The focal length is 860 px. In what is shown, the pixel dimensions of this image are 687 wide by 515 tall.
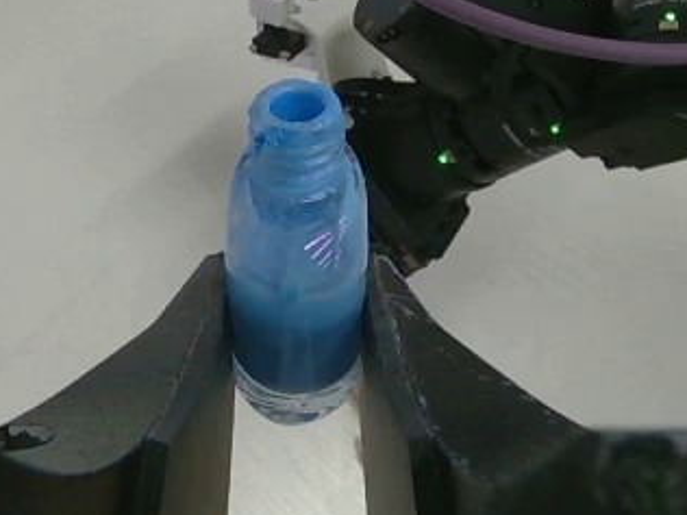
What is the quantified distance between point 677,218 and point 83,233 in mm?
419

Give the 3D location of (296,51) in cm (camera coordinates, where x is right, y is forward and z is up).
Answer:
(-2.4, 42.5, 10.5)

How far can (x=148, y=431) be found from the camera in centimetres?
7.8

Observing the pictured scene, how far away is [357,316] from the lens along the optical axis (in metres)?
0.123

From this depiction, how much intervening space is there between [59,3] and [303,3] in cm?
26.9

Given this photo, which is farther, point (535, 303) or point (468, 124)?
point (535, 303)

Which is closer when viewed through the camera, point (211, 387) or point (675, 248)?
point (211, 387)

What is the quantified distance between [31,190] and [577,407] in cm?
38.2

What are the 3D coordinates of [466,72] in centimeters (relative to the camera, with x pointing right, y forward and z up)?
(5.2, 35.9, 7.9)

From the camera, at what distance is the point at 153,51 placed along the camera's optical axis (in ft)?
1.989

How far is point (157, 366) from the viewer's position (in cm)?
9.7

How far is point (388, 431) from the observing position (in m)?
0.100

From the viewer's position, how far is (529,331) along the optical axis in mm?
578

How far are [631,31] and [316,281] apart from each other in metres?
0.263

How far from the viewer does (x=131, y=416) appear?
82 mm

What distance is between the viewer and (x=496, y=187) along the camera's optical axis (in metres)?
0.613
